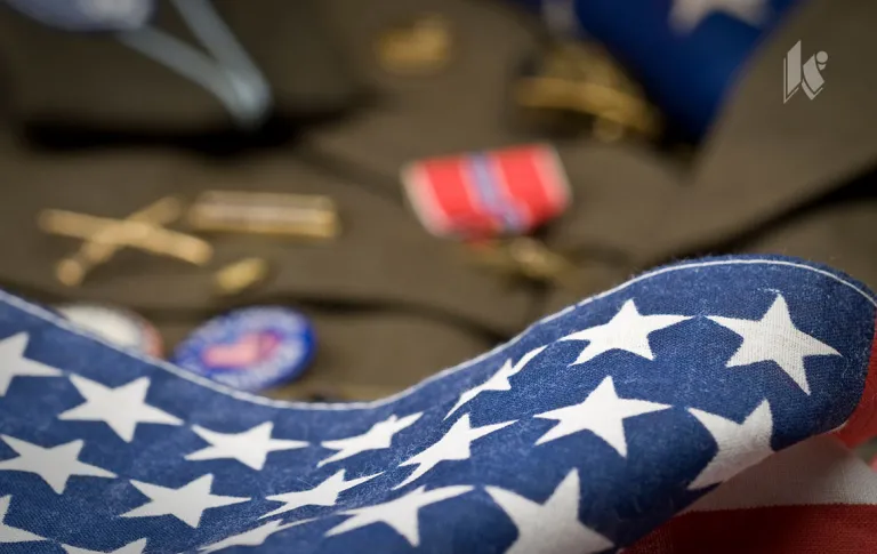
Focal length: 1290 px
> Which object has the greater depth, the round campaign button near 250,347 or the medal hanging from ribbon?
Comparing how far the round campaign button near 250,347 and the medal hanging from ribbon are from the camera, the farther is the medal hanging from ribbon.
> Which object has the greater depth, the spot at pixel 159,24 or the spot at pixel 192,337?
Comparing how far the spot at pixel 159,24 and the spot at pixel 192,337 are from the camera, the farther is the spot at pixel 159,24.
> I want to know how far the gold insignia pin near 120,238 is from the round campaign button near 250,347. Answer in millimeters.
The distance of the gold insignia pin near 120,238 from the round campaign button near 250,347 is about 45 millimetres.
